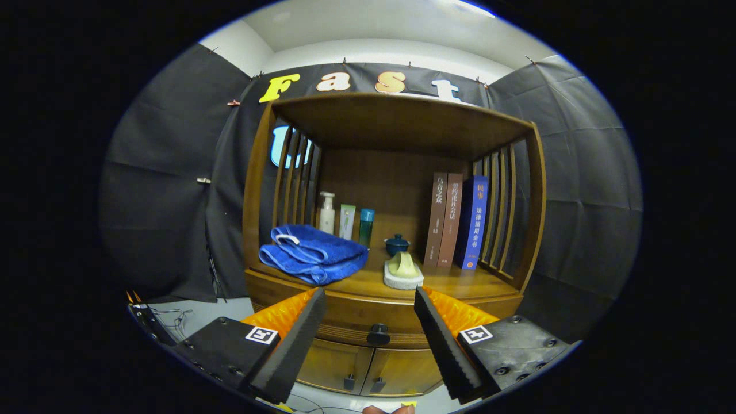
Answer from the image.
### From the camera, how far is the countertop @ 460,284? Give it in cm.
32.8 centimetres

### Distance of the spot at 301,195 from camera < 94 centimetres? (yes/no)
yes

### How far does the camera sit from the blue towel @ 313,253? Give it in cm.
33.2 centimetres

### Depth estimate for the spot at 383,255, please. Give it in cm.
52.4 centimetres

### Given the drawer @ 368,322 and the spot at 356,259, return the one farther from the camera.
the spot at 356,259

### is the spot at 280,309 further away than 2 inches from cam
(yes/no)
yes

